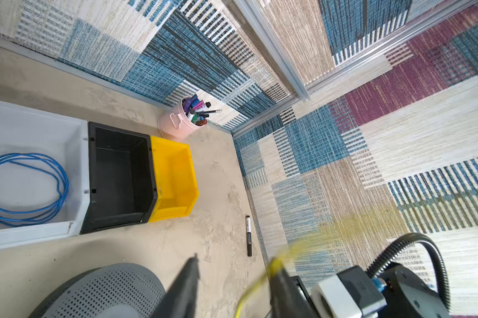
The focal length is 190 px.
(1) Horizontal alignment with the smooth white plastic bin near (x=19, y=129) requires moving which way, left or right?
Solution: Left
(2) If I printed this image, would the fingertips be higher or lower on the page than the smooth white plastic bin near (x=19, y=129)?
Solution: Lower
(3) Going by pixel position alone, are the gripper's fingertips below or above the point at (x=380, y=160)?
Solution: Below
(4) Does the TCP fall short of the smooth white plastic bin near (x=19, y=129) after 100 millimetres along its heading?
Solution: Yes
